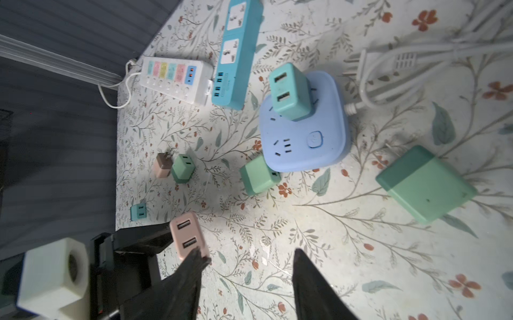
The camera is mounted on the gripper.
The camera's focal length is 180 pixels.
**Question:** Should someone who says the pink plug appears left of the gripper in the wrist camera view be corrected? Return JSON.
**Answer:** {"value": "no"}

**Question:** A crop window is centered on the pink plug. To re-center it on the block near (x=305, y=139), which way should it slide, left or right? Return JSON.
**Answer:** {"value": "right"}

